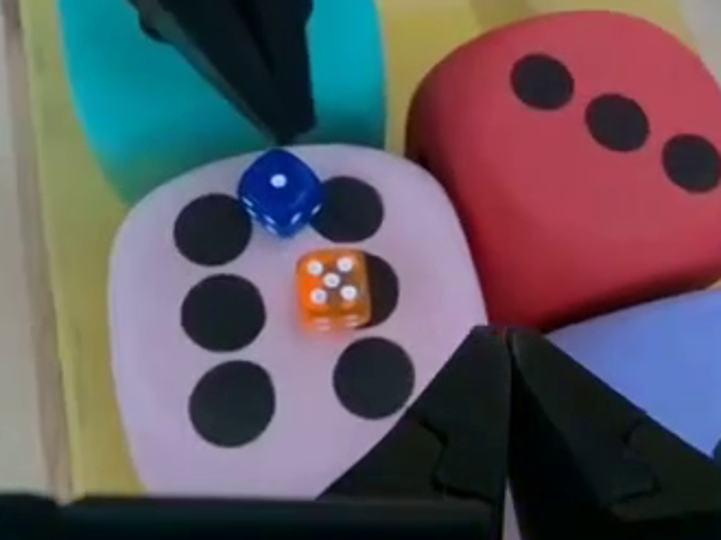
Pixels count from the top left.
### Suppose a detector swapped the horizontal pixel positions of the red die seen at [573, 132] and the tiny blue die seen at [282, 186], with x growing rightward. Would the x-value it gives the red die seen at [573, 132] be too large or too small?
too small

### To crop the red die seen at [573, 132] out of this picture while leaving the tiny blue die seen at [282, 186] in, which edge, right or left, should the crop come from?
right

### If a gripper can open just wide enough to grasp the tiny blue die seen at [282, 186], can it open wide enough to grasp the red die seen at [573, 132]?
no

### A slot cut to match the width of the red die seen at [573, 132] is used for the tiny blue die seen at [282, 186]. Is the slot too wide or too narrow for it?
too wide

